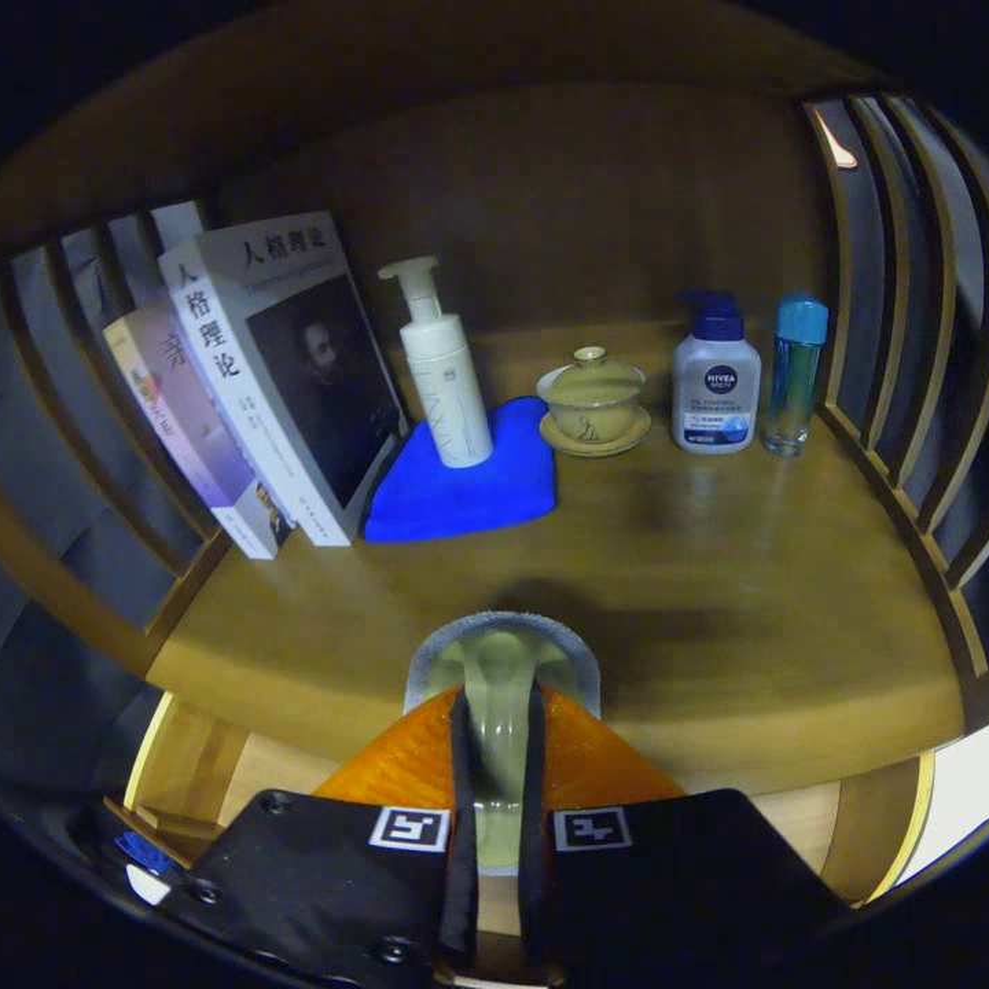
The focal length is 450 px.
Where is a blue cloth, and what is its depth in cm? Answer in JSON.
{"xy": [433, 503], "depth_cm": 30.3}
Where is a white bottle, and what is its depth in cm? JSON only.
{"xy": [713, 355], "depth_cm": 25.7}
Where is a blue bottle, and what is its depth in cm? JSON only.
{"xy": [800, 338], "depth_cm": 22.7}
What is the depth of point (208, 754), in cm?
25.0
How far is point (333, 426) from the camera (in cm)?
29.5
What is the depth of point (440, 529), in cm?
30.3
